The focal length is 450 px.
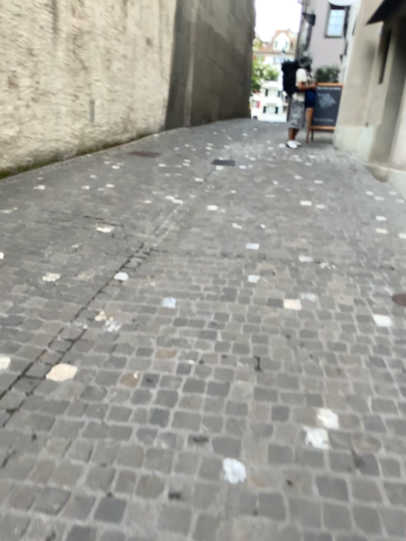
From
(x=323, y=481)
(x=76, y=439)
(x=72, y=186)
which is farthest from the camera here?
(x=72, y=186)

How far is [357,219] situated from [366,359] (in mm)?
2446

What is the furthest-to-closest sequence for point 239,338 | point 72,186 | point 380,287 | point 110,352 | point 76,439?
point 72,186 > point 380,287 > point 239,338 > point 110,352 > point 76,439

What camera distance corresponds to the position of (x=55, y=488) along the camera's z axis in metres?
1.49

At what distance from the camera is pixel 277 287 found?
294cm

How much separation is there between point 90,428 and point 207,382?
542 mm

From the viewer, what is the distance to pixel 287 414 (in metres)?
1.84

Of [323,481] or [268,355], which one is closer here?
[323,481]

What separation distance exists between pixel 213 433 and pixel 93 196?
11.1 ft

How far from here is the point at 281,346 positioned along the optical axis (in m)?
2.30

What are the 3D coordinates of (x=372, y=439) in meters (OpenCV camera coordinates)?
(0.65, 0.67, 1.72)

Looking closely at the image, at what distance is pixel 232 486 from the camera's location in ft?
4.97

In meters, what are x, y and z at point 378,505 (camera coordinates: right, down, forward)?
(0.57, 0.78, 1.46)

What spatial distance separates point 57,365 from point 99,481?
0.72 metres

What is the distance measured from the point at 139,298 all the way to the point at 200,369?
797mm

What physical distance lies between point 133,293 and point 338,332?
1.23m

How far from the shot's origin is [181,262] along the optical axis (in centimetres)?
327

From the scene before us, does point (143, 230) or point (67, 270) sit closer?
point (67, 270)

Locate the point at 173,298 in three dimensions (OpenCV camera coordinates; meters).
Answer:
(-0.18, 0.21, 2.76)

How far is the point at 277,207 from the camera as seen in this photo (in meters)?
4.72

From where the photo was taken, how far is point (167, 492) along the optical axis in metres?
1.49

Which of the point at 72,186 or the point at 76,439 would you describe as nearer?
the point at 76,439

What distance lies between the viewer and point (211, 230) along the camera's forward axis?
3.94 m
